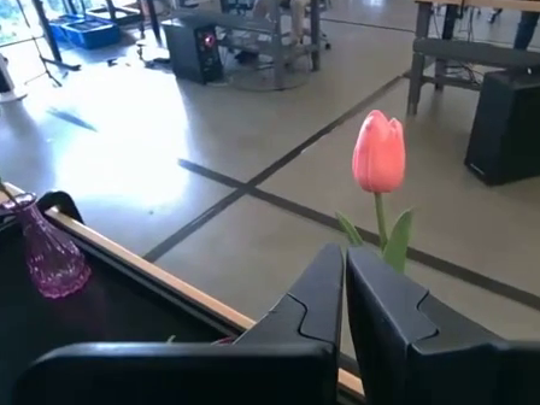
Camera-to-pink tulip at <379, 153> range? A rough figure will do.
22 cm.

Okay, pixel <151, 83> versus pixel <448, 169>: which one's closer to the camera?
Pixel <448, 169>.

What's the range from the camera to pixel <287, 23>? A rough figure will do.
337 cm.

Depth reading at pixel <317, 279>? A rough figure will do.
8 cm.

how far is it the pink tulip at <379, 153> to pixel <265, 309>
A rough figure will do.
139 cm.

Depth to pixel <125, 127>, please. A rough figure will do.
297 cm.

